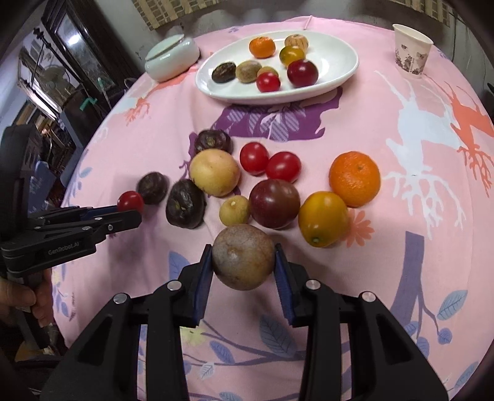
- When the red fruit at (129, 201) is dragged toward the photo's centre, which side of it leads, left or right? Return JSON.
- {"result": "right"}
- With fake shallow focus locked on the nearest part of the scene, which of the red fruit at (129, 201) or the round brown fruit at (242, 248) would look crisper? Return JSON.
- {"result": "the round brown fruit"}
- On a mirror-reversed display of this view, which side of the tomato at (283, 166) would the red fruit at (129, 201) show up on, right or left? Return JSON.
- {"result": "right"}
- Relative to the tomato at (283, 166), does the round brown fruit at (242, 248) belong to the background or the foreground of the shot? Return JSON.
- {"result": "the foreground"}
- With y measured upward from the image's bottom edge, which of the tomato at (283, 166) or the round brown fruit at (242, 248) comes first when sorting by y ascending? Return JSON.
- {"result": "the round brown fruit"}
